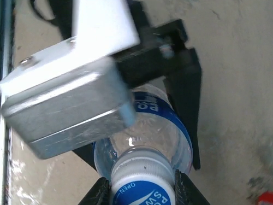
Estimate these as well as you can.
What forward advance puts the fingertips level with the blue-label bottle at x=150, y=127, in m? Round it. Number only.
0.04
Please report the distance between the lens and the blue cap at x=143, y=195. Measure in m. Round it. Number only.
0.08
